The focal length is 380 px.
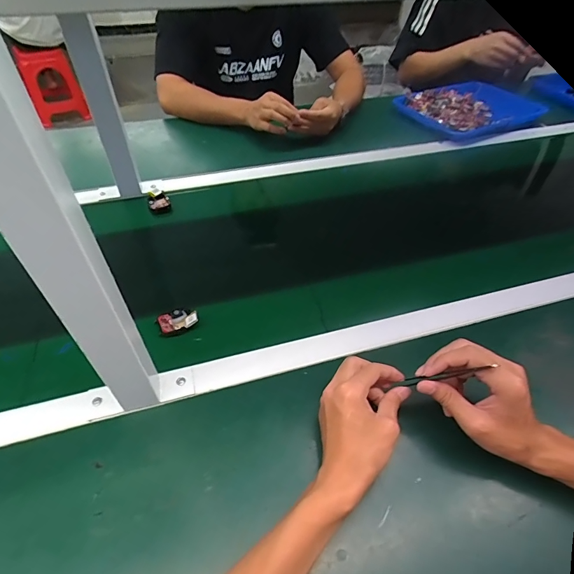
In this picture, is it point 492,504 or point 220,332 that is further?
point 220,332

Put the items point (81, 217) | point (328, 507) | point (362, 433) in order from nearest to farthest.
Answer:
1. point (81, 217)
2. point (328, 507)
3. point (362, 433)

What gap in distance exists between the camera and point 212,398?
440mm

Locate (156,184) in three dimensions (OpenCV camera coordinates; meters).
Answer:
(-0.256, -0.200, 0.736)

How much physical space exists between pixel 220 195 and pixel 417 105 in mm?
591

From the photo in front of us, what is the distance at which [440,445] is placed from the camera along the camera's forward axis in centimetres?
41.6

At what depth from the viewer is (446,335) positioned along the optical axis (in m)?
0.508

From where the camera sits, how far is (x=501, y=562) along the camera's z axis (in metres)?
0.342

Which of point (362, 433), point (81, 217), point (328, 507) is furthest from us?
point (362, 433)

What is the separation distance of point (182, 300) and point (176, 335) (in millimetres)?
347

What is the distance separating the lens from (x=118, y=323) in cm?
32.3

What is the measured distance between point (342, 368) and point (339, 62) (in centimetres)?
91.7

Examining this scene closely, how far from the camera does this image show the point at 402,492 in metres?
0.390

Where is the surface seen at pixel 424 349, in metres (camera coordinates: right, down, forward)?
(0.180, 0.081, 0.494)

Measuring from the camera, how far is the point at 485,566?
13.60 inches

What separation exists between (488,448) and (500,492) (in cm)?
5.2

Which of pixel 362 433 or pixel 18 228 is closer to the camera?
pixel 18 228

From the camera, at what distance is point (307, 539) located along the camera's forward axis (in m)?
0.306

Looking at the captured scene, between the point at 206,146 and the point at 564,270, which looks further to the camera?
the point at 206,146

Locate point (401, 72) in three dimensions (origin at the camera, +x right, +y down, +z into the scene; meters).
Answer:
(0.397, -0.743, 1.301)

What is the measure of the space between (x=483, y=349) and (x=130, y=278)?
2.198 feet

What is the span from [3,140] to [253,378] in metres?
0.339

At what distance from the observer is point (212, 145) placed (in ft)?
2.877
